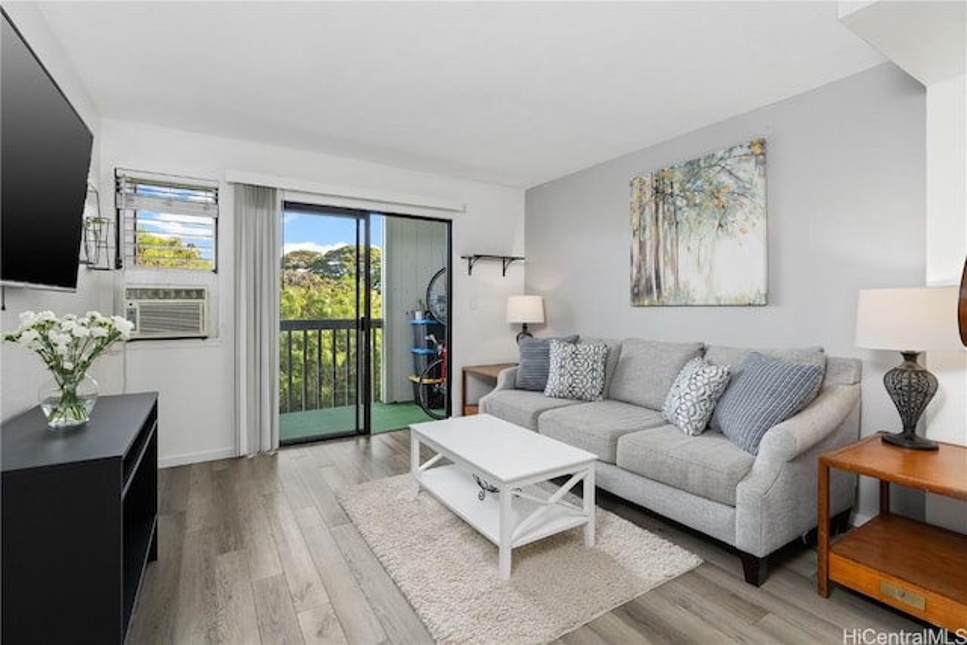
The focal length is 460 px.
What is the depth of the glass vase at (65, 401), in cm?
155.9
